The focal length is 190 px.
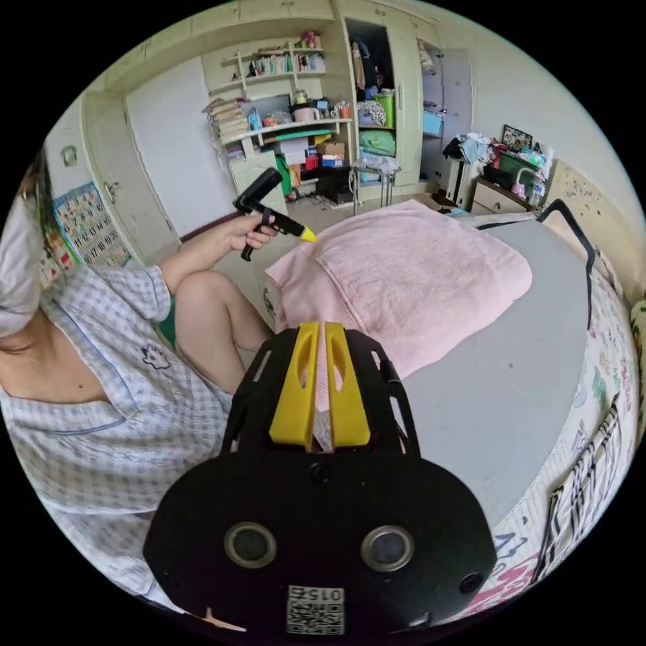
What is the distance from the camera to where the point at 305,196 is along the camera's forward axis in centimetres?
222.8

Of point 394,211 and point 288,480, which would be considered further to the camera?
point 394,211

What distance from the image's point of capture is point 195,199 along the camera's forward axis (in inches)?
72.68

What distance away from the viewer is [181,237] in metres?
2.148

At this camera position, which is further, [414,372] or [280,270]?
[280,270]

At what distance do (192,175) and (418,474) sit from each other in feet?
9.703

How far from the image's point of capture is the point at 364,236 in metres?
0.310

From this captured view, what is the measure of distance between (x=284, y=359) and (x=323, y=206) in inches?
93.70

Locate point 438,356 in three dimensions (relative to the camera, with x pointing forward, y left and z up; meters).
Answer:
(0.218, -0.153, -0.043)

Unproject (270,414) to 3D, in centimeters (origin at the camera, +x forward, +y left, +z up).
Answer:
(6.5, 1.9, -3.4)

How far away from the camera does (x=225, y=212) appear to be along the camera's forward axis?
219.2cm

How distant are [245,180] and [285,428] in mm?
2184

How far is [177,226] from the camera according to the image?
6.582 ft

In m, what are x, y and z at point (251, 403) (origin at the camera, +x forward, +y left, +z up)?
(0.068, 0.028, -0.031)

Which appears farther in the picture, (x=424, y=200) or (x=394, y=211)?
(x=424, y=200)

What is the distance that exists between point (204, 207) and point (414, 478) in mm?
3027

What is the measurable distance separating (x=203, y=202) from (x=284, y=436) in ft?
9.747

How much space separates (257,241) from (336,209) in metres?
1.924

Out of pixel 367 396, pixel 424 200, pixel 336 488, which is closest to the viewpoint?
pixel 336 488

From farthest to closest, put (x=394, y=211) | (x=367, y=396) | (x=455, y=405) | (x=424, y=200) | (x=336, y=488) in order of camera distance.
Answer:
1. (x=424, y=200)
2. (x=394, y=211)
3. (x=455, y=405)
4. (x=367, y=396)
5. (x=336, y=488)

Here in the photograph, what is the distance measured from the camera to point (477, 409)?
17.4 cm

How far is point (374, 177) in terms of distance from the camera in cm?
194.9

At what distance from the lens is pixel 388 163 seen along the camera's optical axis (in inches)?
39.77
